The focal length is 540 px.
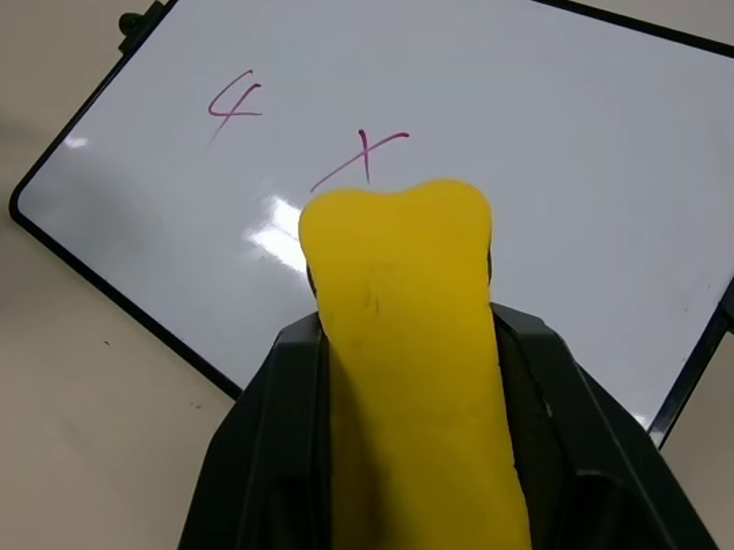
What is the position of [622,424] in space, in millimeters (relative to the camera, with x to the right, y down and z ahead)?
(32, 19, 67)

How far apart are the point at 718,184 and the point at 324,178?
0.458 feet

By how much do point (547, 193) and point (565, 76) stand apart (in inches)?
2.00

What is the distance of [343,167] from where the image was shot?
213 mm

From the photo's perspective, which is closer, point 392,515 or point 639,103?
point 392,515

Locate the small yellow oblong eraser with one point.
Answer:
(408, 363)

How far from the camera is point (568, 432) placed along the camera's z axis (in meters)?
0.065

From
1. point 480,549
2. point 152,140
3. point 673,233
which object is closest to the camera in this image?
point 480,549

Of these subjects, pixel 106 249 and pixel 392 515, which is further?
pixel 106 249

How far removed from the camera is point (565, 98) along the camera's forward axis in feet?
0.669

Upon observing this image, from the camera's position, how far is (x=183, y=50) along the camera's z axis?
255 mm

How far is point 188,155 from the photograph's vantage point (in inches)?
9.17

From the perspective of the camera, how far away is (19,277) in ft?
0.742

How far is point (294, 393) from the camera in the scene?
0.071 m

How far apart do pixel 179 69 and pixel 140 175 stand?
5.7 centimetres

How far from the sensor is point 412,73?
0.728 feet

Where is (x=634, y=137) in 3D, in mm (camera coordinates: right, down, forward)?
(96, -49, 193)

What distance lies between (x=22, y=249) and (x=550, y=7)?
253 mm
